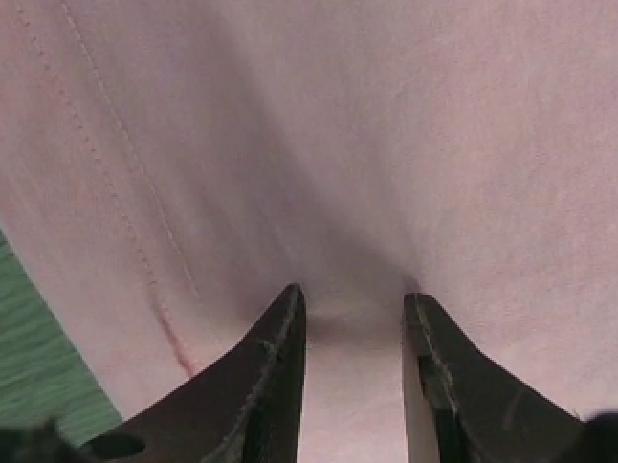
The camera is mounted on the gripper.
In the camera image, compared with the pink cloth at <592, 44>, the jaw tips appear lower.
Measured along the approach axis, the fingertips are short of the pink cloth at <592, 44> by 2.3cm.
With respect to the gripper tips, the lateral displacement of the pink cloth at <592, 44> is 4.1cm right.
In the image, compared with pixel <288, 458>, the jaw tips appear higher.
